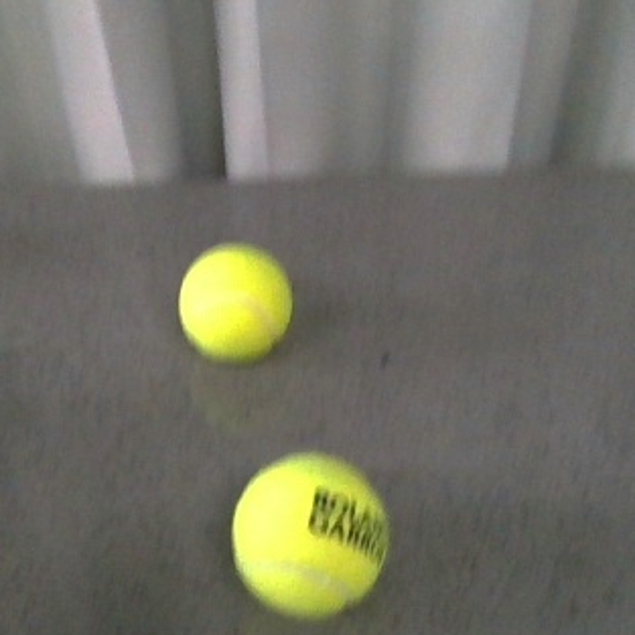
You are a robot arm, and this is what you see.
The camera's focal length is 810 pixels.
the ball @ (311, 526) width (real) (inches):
2.7
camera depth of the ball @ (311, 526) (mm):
334
